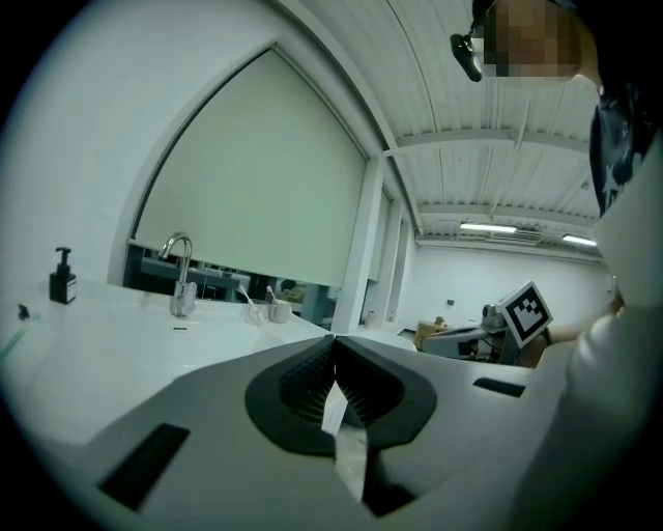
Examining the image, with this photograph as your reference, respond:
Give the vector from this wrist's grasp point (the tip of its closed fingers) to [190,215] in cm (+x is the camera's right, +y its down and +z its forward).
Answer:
(-64.7, -27.3, 43.4)

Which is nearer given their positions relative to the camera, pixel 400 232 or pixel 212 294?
pixel 212 294

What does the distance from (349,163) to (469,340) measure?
1.780m

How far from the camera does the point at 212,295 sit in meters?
1.131

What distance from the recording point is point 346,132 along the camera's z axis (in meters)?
1.389

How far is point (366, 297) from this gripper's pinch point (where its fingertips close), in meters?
2.505

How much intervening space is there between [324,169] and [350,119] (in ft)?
2.477

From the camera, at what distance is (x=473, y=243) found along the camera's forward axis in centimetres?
334.1

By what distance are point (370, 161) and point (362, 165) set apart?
0.587 ft

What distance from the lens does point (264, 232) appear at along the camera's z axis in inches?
34.19

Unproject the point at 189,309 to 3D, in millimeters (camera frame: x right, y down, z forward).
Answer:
(-427, 136, 361)

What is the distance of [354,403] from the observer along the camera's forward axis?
0.081 m

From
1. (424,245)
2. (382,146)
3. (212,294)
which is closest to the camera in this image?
(212,294)

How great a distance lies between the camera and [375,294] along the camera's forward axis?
8.016ft

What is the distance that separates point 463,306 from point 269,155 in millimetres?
5058

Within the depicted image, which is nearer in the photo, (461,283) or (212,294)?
(212,294)

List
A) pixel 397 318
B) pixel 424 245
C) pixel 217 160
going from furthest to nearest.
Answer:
pixel 424 245, pixel 397 318, pixel 217 160

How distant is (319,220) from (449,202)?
3.018m

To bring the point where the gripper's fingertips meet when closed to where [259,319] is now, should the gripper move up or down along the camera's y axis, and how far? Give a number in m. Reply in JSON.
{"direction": "down", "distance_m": 0.170}

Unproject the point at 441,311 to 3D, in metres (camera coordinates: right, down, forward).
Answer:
(3.000, 1.306, 3.680)

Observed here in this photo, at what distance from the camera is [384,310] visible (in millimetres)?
2324

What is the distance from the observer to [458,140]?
120.8 cm

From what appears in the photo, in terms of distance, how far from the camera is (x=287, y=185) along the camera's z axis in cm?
94.6

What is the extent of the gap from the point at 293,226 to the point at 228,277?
2.585ft

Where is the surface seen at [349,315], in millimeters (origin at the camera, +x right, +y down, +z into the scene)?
(174, 516, 1507)

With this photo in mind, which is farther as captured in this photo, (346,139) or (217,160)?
(346,139)

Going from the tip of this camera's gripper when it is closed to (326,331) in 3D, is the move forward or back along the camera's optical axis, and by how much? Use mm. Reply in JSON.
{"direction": "forward", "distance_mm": 550}
